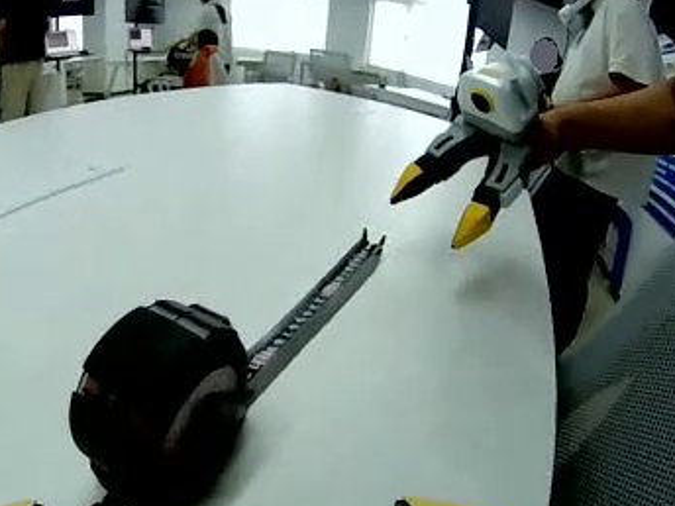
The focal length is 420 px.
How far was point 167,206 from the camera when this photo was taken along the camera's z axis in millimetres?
447

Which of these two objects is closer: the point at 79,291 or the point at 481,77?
the point at 79,291

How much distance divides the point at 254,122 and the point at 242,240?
23.23 inches

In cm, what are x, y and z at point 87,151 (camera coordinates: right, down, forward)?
(-40.9, -18.4, 59.7)

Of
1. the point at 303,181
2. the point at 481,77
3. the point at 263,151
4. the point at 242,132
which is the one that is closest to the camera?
the point at 481,77

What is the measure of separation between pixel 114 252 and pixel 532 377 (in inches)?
15.22

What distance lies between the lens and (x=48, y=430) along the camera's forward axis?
0.573 ft

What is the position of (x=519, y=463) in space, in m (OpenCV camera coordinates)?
(0.127, 0.129, 0.230)

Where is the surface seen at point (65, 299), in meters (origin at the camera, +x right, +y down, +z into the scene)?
(-0.211, 0.032, 0.275)

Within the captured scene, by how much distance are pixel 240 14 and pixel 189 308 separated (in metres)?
7.055

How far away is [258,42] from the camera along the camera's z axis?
5.964 meters

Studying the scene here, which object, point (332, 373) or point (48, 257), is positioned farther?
point (48, 257)

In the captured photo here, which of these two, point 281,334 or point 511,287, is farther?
point 511,287

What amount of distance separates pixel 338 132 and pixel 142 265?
2.344 ft

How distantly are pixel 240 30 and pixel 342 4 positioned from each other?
175.3cm

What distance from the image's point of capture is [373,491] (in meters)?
0.198

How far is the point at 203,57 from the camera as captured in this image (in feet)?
11.313

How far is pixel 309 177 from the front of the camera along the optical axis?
0.616m

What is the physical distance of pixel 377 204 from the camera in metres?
0.568

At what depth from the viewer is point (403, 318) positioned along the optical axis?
0.344m

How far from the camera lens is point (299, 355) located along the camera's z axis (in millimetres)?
279

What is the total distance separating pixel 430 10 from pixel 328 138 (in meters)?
5.441

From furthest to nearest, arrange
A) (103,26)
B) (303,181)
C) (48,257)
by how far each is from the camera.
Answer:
(103,26) → (303,181) → (48,257)
